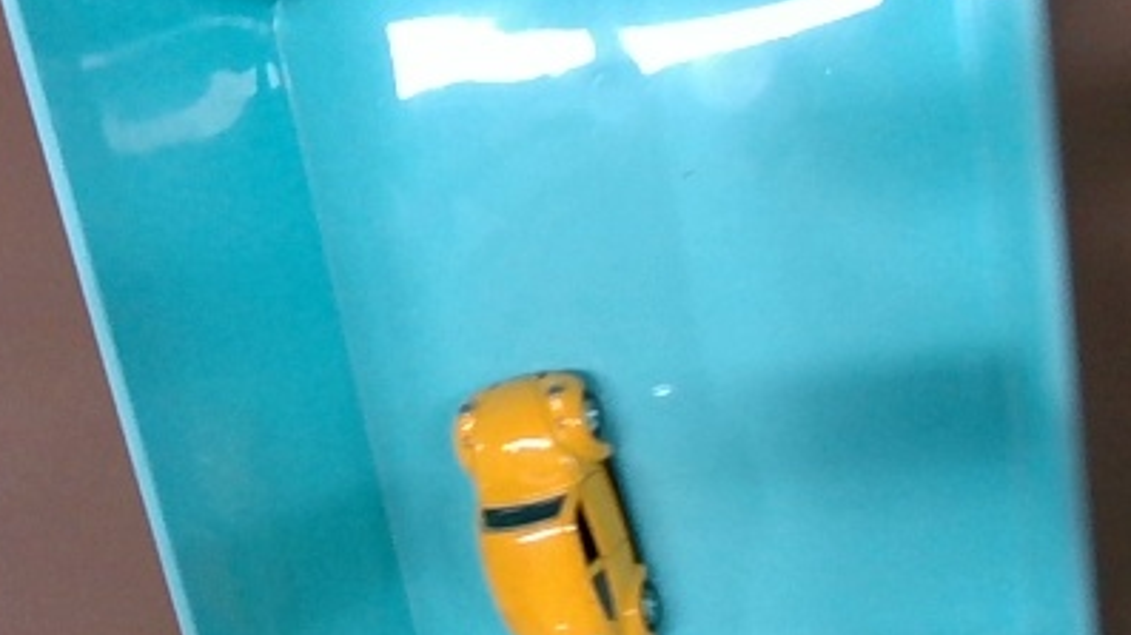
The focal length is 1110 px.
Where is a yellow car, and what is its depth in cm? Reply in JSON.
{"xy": [576, 596], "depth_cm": 35.2}
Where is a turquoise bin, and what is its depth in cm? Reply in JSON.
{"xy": [639, 84], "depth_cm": 34.1}
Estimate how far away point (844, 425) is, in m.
0.35
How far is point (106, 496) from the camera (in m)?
0.42
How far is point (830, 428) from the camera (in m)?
0.35
